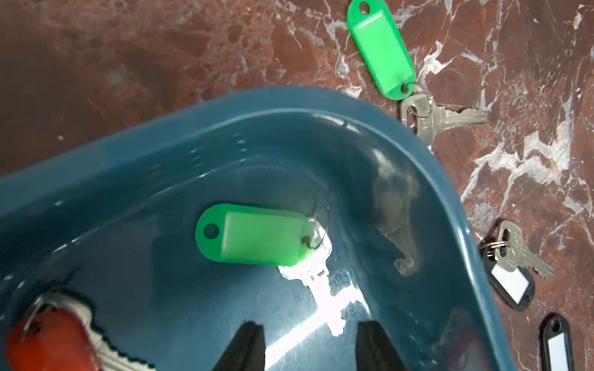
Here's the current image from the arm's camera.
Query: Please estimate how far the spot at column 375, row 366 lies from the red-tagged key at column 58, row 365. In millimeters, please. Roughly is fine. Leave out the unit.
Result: 110
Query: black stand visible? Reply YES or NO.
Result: NO
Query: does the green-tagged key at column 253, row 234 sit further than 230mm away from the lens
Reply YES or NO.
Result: NO
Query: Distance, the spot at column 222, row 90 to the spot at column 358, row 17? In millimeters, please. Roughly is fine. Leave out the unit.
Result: 69
